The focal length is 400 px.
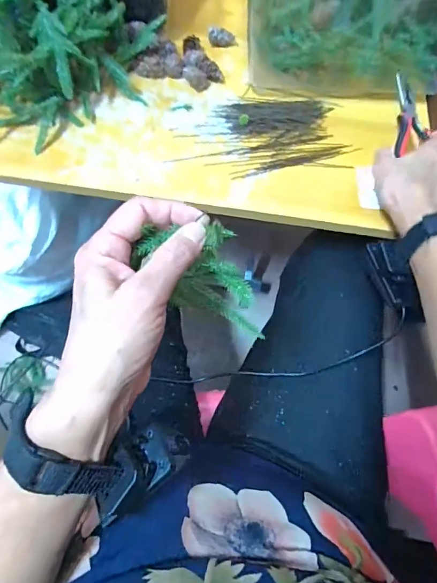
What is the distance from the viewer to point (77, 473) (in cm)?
21.6

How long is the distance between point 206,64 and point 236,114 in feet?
0.280

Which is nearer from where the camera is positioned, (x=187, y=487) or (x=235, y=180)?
(x=187, y=487)

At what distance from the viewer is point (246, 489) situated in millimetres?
306

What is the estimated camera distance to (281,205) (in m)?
0.449

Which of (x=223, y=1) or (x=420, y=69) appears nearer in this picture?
(x=420, y=69)

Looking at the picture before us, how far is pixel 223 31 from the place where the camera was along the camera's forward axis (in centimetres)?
55.4

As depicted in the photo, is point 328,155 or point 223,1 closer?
point 328,155

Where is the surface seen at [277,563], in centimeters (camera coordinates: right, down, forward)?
(3.8, 17.5, 25.5)

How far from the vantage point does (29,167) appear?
1.442 feet

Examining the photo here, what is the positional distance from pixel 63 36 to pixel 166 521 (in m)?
0.480

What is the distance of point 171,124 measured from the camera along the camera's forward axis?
0.488m

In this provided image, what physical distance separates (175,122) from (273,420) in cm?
37.0

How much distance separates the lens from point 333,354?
1.425 ft

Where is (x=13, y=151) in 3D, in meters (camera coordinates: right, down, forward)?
(-0.234, -0.159, 0.452)

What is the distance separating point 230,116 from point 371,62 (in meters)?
0.205

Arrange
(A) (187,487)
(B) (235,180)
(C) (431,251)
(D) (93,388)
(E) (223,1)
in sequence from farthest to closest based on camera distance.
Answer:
(E) (223,1), (B) (235,180), (C) (431,251), (A) (187,487), (D) (93,388)

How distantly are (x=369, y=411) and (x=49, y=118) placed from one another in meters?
0.489

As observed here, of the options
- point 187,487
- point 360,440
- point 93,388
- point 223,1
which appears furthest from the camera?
point 223,1

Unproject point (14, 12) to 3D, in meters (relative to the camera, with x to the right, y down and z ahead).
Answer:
(-0.221, -0.303, 0.430)

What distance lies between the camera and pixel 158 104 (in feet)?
1.667

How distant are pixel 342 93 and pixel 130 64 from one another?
289 millimetres

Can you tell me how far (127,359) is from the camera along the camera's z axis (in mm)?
204
